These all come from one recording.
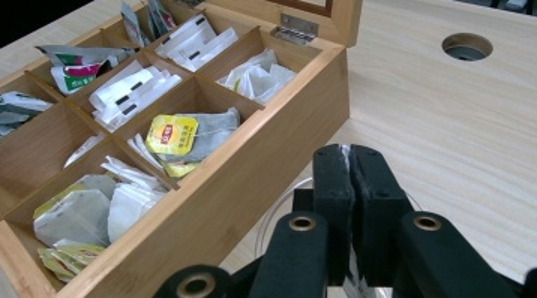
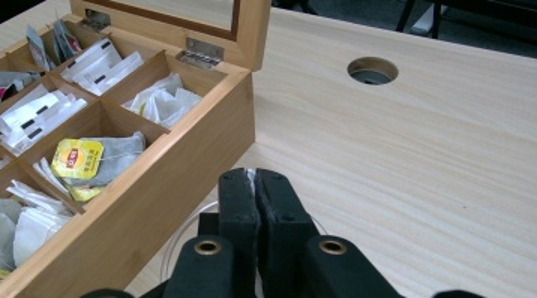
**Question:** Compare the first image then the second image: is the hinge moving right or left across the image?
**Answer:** left

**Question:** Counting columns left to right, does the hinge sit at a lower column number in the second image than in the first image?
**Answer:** yes

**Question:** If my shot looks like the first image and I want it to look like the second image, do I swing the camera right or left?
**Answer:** right

